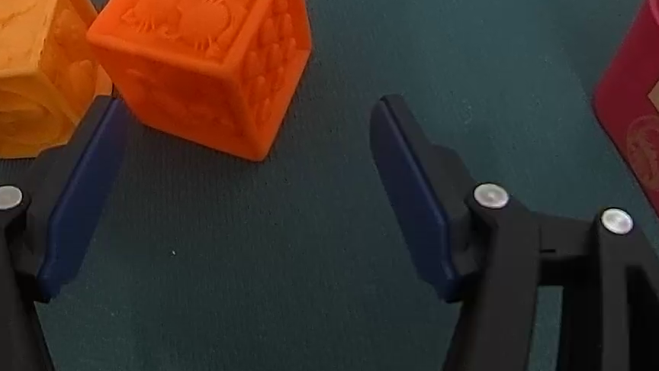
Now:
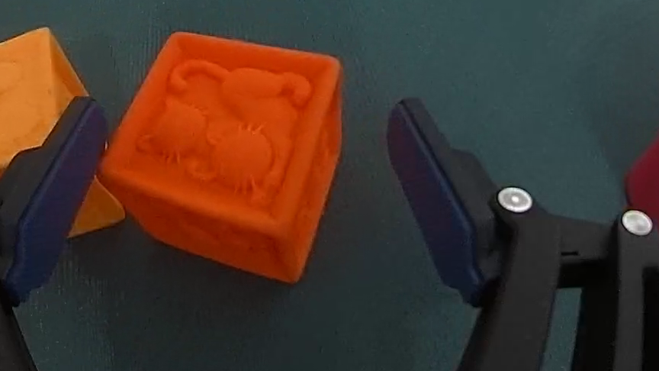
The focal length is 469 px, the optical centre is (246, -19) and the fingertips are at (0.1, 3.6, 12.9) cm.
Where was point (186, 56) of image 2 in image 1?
out of view
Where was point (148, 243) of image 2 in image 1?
[135, 128]
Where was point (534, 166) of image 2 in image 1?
[503, 80]
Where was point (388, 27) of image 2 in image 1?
out of view
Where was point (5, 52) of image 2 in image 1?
out of view
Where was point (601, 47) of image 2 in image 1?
out of view
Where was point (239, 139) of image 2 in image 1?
[202, 8]
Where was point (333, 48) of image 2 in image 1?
out of view
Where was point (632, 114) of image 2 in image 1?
[605, 36]
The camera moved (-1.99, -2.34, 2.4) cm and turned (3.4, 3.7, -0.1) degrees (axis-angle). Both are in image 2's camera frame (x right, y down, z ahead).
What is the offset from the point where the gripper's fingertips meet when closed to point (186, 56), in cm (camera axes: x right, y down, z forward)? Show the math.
Match in image 1: out of view, so can't triangulate
Depth ≈ 13.7 cm
Right of the camera = (x − centre x) × depth ÷ focal length = (186 − 246) × 13.7 ÷ 469 = -1.8 cm
Down from the camera = (y − centre y) × depth ÷ focal length = (56 − (-19)) × 13.7 ÷ 469 = 2.2 cm
Offset = (right, down, depth) − fingertips = (-1.8, 2.2, 13.7) − (0.1, 3.6, 12.9) = (-1.9, -1.4, 0.8) cm
Between the fingers? maybe
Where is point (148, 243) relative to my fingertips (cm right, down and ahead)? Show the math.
Match in image 1: (135, 128)
Lens distortion: too large to triangulate
Depth ≈ 14.1 cm
Right of the camera ≈ -3.4 cm
Down from the camera ≈ 9.0 cm
Offset = (right, down, depth) − fingertips = (-3.4, 9.0, 14.1) − (0.1, 3.6, 12.9) = (-3.5, 5.4, 1.2) cm
Between the fingers? no
